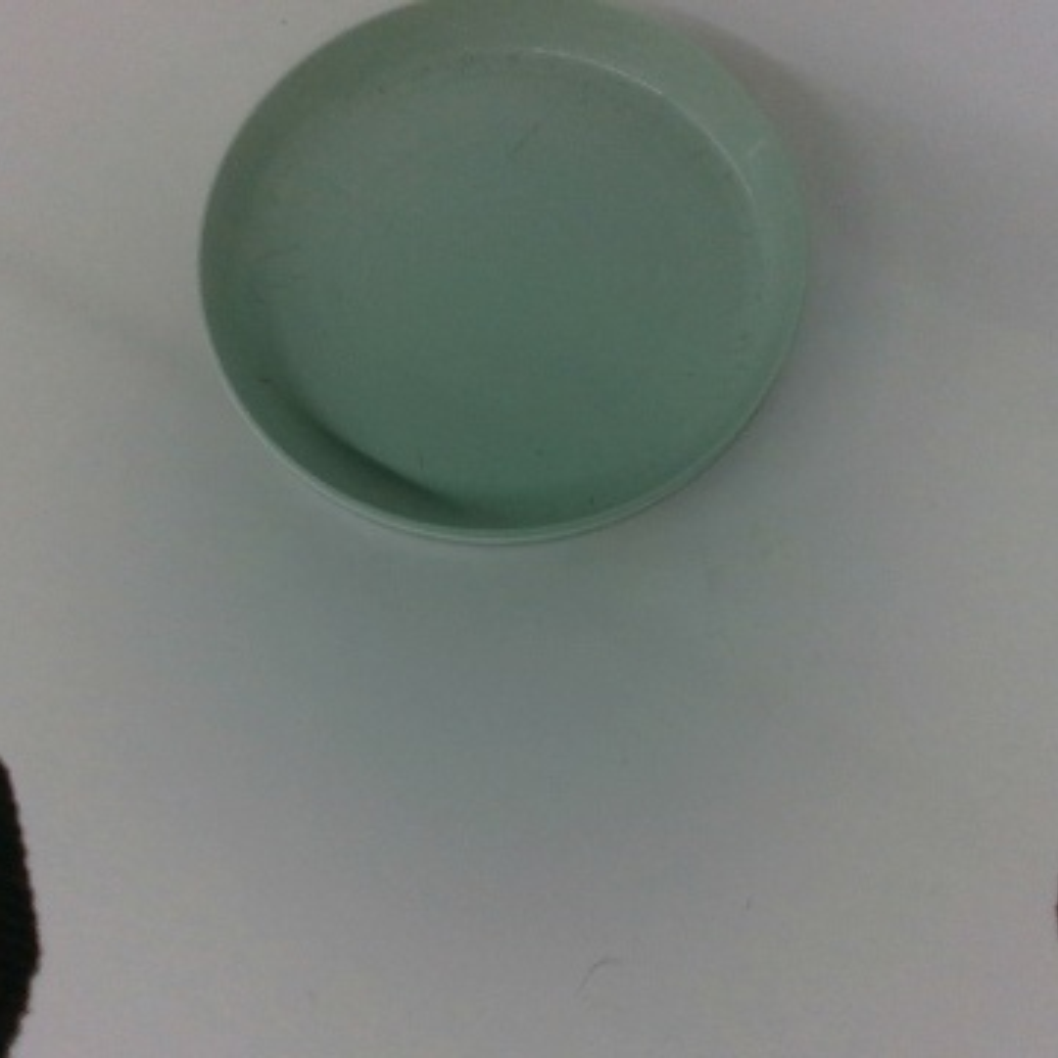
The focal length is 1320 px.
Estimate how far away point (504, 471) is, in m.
0.406
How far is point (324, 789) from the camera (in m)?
0.380
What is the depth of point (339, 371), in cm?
41.6
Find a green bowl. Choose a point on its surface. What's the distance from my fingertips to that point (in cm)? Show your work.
Where the fingertips would meet: at (562, 894), depth ≈ 11.9 cm
Green bowl: at (501, 268), depth ≈ 42.7 cm
Forward = object depth - fingertip depth = 42.7 - 11.9 = 30.8 cm
Right of the fingertips ≈ -0.1 cm
Down from the fingertips ≈ -11.8 cm
Distance = √(forward² + right² + down²) = √(30.8² + (-0.1)² + (-11.8)²) = 33.0 cm
